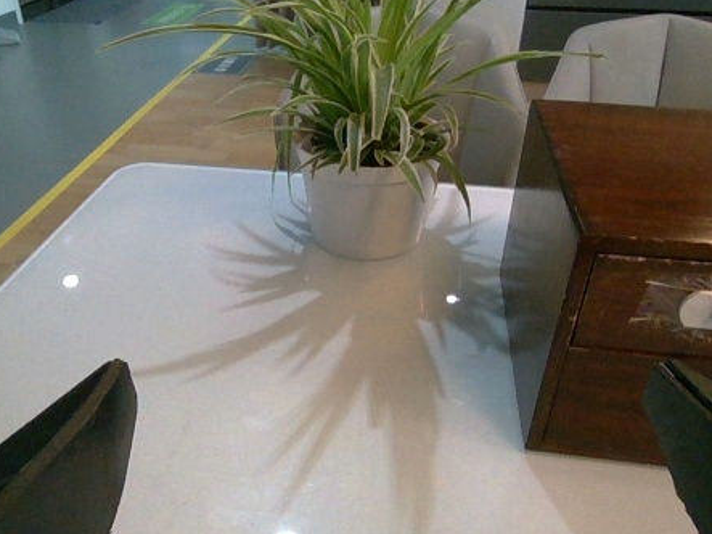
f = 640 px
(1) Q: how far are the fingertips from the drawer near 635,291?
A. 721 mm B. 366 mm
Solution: B
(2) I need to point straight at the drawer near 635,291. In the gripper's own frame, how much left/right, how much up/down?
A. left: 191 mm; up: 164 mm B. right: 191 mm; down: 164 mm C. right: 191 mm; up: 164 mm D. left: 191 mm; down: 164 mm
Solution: B
